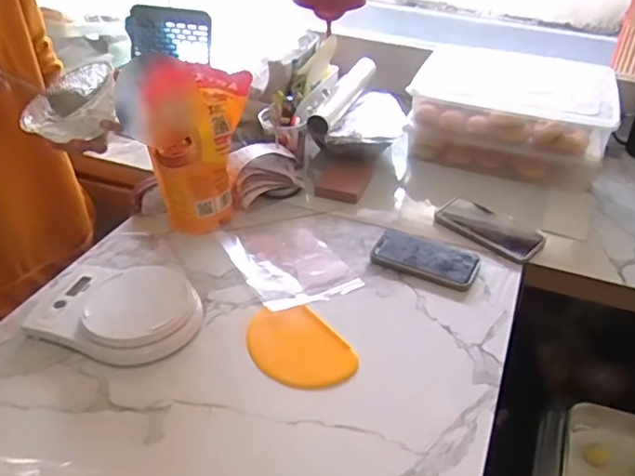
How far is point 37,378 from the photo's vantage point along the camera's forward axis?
2.136ft

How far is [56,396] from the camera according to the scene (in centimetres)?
63.0

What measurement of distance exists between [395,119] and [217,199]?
406 mm

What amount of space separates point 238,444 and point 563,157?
73.3 cm

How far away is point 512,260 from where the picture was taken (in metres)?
0.803

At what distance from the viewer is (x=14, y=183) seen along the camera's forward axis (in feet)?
2.680

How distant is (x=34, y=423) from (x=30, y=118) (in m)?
0.354

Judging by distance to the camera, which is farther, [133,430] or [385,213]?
[385,213]

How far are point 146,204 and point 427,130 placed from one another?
509 millimetres

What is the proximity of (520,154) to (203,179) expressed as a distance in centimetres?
53.4

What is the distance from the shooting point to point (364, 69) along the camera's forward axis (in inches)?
45.65

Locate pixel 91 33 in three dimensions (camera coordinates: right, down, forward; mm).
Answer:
(-537, -489, 1387)

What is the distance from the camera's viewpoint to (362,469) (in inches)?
22.00

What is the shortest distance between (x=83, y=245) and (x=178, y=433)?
0.462 m

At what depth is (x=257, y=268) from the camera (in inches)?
31.65

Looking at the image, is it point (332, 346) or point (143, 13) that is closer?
point (332, 346)

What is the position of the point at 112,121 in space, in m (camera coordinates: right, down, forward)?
(-0.245, -0.140, 0.692)

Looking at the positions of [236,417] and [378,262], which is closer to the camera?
[236,417]

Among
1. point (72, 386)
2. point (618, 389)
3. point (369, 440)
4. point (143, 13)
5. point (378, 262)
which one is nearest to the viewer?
point (369, 440)

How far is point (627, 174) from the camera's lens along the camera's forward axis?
99.6cm

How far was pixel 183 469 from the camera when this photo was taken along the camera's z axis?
56.0cm

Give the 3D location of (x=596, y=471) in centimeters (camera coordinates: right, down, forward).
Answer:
(42.5, 35.7, 81.1)

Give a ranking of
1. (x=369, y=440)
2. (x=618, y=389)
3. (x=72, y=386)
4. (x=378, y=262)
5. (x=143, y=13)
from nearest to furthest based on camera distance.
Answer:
(x=369, y=440) < (x=72, y=386) < (x=378, y=262) < (x=618, y=389) < (x=143, y=13)
